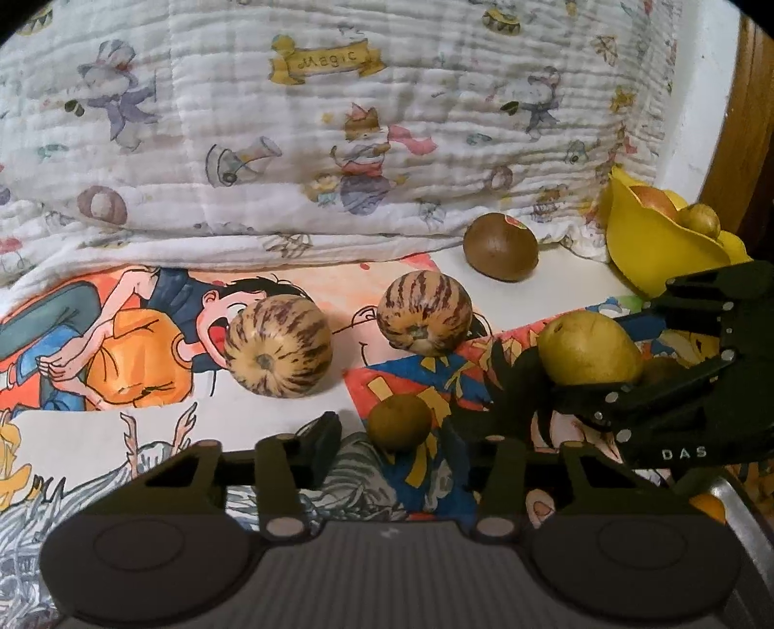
which is tinier in reality, the small round brown fruit located at (398, 421) or the stickered kiwi located at (500, 247)?
Answer: the small round brown fruit
If you use the yellow bowl located at (643, 242) as a reference, is the small round brown fruit located at (398, 421) on the left or the right in the photo?
Answer: left
Horizontal direction for moving the stickered kiwi located at (500, 247) to the yellow bowl located at (643, 242)? (left/right)
Answer: right
